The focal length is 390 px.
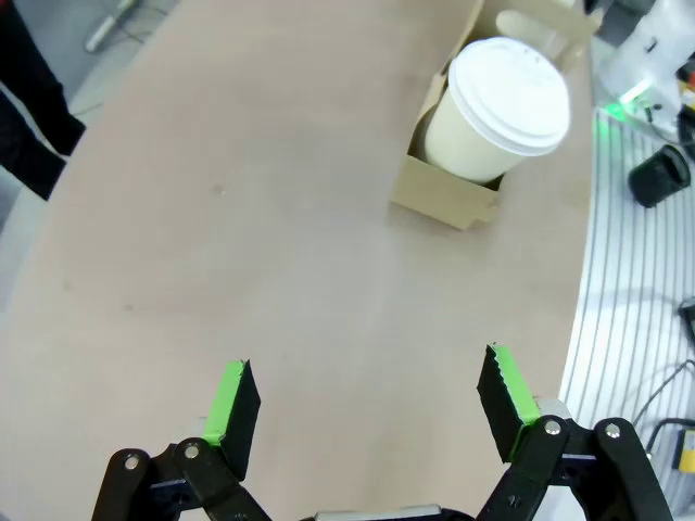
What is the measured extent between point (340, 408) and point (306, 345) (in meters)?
0.065

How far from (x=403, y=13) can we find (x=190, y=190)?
1.191 ft

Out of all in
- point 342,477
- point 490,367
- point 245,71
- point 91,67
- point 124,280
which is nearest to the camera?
point 490,367

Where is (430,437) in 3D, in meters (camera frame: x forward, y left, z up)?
(0.333, -0.076, -0.157)

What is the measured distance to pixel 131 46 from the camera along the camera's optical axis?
143.7cm

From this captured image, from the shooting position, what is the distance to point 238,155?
0.392m

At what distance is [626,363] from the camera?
50.5 cm

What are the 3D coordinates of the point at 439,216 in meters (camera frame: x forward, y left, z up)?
(0.372, -0.089, 0.048)

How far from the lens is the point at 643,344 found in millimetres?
514

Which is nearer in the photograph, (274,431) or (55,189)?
(274,431)

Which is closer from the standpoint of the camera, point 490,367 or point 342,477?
point 490,367

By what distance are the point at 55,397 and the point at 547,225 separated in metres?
0.562

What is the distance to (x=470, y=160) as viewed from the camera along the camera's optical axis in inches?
10.61

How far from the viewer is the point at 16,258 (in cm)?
125.7

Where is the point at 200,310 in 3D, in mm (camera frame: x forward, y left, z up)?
(352, 138, -42)

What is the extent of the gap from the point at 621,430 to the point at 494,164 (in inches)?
8.58

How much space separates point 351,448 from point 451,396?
0.103 m

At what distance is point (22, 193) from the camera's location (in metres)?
1.325

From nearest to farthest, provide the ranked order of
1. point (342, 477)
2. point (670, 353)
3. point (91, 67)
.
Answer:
point (342, 477) < point (670, 353) < point (91, 67)

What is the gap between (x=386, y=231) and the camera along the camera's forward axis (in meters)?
0.378

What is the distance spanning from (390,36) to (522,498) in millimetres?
508

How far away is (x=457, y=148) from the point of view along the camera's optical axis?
268 mm
